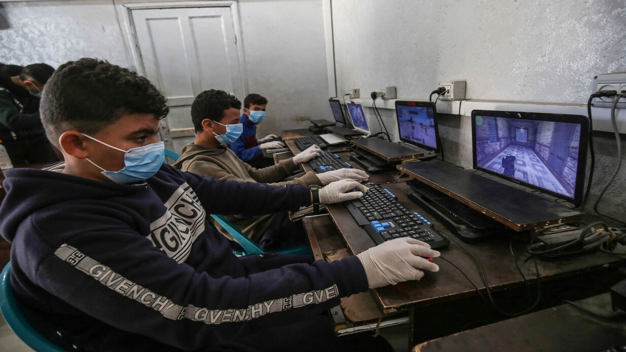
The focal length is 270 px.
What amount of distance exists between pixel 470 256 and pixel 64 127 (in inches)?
40.7

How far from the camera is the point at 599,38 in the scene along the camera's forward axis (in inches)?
30.0

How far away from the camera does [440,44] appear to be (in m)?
1.42

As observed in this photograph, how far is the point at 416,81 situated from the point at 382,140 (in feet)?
1.36

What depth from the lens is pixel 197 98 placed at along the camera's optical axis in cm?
163

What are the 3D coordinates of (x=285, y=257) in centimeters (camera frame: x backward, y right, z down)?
(-117, -12, 35)

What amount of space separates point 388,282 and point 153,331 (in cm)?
51

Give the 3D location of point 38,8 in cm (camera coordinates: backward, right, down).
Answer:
(-297, -302, -185)

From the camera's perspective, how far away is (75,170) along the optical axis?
658 mm

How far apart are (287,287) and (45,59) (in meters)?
4.18

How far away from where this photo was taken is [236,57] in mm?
3543

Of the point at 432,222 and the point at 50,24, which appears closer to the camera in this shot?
the point at 432,222

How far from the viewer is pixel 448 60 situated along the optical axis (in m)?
1.38

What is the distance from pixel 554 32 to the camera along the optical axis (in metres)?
0.88

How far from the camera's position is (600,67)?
77 cm

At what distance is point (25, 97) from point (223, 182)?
8.01 ft

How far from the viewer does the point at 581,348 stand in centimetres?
45

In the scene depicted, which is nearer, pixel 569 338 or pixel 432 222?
pixel 569 338

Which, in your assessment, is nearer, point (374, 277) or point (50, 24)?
point (374, 277)

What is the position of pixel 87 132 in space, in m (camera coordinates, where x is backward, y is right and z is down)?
(-0.64, -0.53, -0.10)

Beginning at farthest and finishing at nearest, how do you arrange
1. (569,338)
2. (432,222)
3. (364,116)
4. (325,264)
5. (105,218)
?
(364,116) > (432,222) > (325,264) > (105,218) > (569,338)

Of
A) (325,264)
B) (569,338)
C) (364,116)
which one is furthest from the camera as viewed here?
(364,116)

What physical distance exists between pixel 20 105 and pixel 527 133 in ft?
11.3
